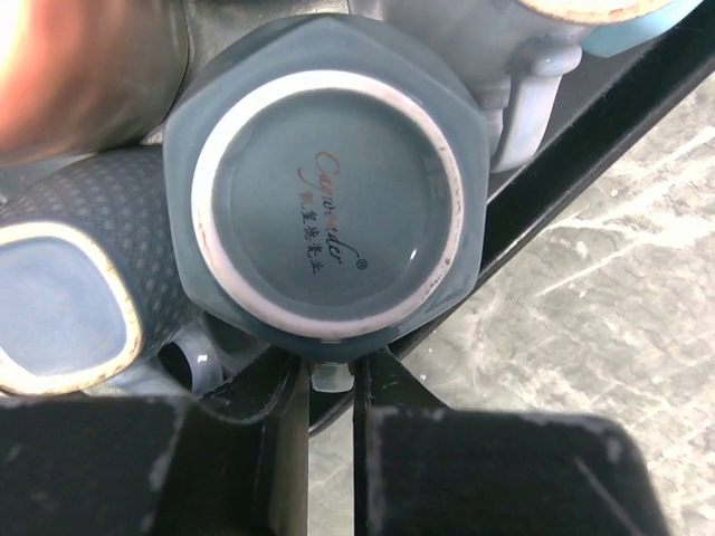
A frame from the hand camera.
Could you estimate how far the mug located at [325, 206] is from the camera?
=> Roughly 0.071 meters.
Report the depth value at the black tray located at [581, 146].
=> Roughly 0.179 meters.
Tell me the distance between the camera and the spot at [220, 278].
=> Roughly 0.076 meters.
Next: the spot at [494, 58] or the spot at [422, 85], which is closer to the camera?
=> The spot at [422, 85].
